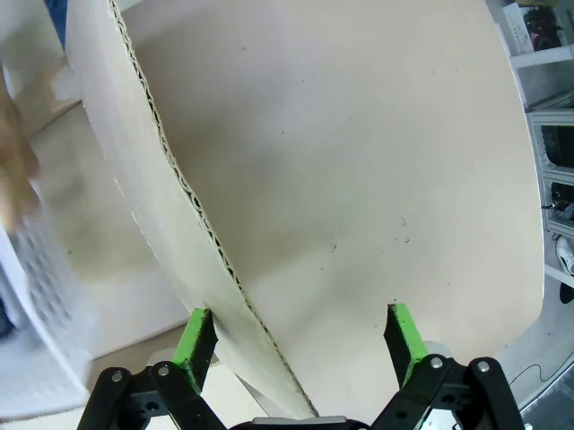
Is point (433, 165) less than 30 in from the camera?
yes
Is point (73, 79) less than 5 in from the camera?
no
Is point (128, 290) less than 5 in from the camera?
no
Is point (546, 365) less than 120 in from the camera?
yes
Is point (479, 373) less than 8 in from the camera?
yes
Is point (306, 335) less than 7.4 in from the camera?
no
